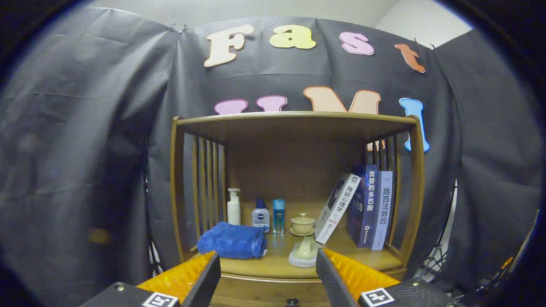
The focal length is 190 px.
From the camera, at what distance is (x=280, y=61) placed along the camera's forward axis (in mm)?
810

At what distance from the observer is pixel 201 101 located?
80.4 centimetres

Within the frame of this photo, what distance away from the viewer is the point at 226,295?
310 millimetres

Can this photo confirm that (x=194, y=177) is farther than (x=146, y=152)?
No

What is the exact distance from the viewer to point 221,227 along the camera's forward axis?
0.495m

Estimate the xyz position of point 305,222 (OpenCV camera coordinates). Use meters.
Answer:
(0.105, 0.250, 0.561)

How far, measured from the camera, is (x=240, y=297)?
30.6 centimetres

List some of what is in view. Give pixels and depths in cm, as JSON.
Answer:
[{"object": "countertop", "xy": [270, 266], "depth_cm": 36.1}, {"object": "white pump bottle", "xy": [234, 207], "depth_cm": 60.7}, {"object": "wooden cabinet", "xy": [293, 196], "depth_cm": 68.1}, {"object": "small blue-capped bottle", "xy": [260, 215], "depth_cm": 60.8}, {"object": "pale teapot", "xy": [305, 252], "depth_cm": 37.2}, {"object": "folded blue towel", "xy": [232, 240], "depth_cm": 41.0}]

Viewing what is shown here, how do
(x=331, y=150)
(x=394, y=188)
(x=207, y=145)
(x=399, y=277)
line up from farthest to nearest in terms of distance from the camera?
(x=331, y=150) → (x=207, y=145) → (x=394, y=188) → (x=399, y=277)

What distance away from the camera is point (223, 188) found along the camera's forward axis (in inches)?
26.51

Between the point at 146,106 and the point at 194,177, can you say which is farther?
the point at 146,106

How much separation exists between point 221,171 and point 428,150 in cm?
96.0

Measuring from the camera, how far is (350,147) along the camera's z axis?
69.4cm

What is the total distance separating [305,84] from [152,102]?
2.270 feet

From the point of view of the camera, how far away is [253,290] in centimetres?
30.4

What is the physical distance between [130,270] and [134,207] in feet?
1.074

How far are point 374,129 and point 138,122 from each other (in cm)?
85.8

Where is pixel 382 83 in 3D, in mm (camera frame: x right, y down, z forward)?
(529, -417, 763)
